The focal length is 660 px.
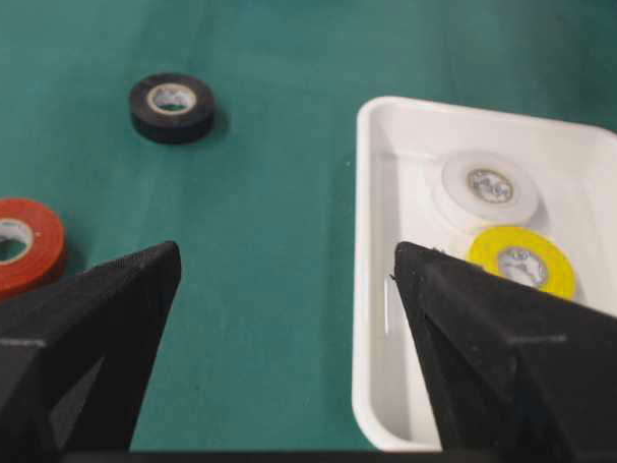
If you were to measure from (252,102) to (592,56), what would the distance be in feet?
1.21

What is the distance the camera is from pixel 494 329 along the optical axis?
95 millimetres

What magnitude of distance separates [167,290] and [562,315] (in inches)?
3.34

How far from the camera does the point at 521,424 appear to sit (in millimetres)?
89

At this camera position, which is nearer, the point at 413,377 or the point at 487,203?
the point at 413,377

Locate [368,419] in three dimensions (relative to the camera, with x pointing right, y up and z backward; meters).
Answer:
(0.031, -0.097, -0.341)

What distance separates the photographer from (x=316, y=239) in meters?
0.47

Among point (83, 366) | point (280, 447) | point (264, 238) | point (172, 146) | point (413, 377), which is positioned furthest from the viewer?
point (172, 146)

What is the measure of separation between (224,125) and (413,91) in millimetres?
180

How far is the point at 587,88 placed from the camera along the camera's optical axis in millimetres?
642

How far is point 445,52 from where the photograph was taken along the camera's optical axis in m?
0.65

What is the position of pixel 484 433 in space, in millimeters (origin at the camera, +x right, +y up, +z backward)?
(31, -36, -117)

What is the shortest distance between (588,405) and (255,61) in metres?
0.55

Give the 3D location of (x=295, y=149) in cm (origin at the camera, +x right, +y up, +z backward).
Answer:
(-1.0, 6.5, -52.4)

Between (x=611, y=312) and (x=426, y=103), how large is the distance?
20.4cm

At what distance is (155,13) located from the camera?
2.022 feet

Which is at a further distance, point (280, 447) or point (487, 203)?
point (487, 203)

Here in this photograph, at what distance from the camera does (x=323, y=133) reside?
541 millimetres

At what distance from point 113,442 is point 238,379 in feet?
0.90

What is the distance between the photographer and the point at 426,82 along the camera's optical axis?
1.993ft

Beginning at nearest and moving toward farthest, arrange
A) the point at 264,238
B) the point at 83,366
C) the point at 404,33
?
the point at 83,366 < the point at 264,238 < the point at 404,33

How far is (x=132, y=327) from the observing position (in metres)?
0.13

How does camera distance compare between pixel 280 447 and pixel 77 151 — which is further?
pixel 77 151
